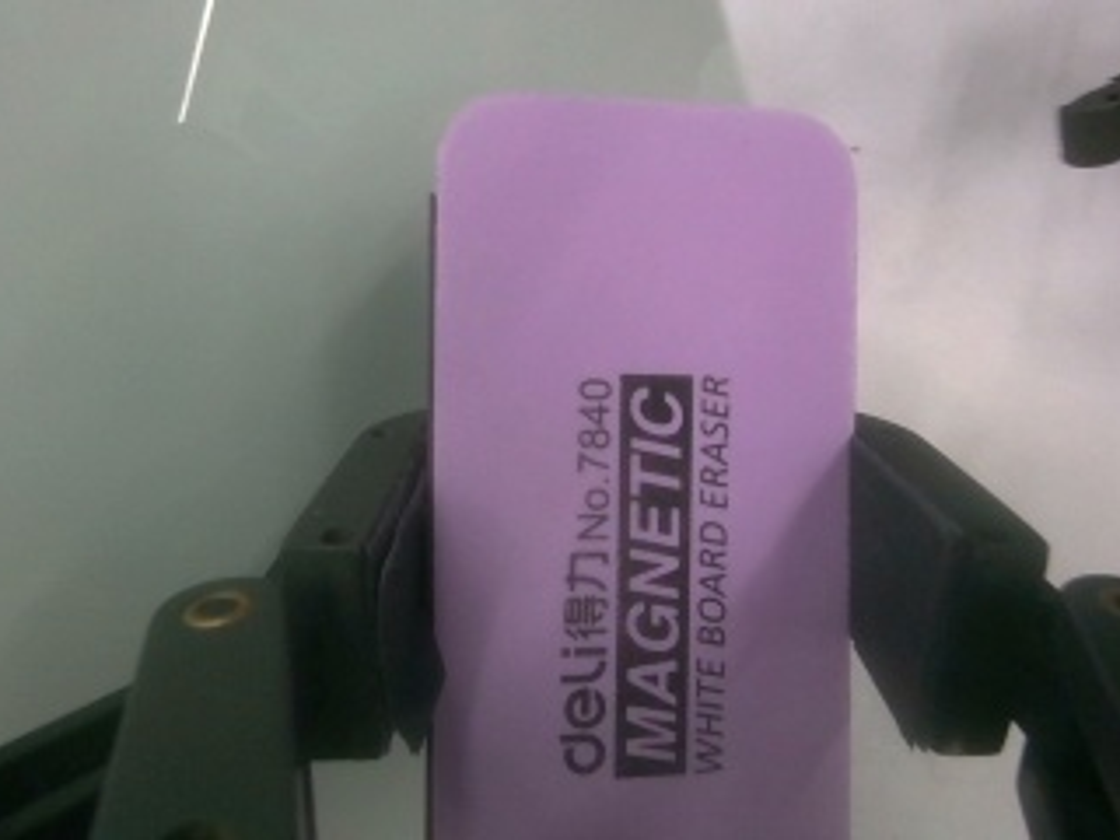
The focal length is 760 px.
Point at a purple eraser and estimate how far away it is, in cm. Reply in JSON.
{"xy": [645, 306], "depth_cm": 8.7}
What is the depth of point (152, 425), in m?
0.263
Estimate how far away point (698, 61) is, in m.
0.328
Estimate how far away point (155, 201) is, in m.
0.314
